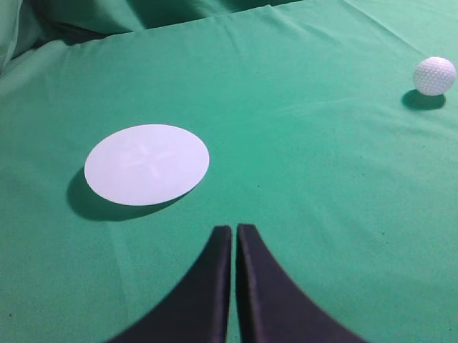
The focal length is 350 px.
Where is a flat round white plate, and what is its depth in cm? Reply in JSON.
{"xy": [147, 163], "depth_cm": 34.3}
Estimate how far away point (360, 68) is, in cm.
45.1
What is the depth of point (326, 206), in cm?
28.6
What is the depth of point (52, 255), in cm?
27.9
